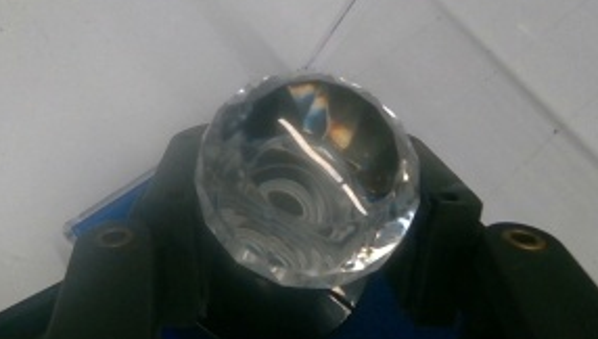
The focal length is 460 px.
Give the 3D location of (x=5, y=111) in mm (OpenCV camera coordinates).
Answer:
(-96, -19, 138)

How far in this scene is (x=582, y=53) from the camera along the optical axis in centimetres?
19.0

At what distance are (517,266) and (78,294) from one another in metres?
0.061

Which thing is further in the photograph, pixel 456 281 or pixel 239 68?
pixel 239 68

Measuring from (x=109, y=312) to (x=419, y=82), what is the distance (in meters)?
0.143

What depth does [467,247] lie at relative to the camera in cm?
8.1

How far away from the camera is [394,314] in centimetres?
12.7

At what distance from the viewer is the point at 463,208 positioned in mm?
79

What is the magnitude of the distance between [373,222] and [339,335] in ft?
0.168

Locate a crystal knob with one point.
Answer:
(306, 176)

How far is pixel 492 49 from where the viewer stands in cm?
18.3

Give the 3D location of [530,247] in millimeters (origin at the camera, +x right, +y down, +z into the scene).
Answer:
(35, 12, 73)

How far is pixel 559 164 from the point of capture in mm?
170

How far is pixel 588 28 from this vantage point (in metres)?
0.195

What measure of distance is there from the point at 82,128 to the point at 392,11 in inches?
4.86

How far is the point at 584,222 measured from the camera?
0.163 metres

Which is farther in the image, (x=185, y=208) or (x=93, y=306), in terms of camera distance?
(x=185, y=208)

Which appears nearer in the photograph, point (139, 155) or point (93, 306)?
point (93, 306)
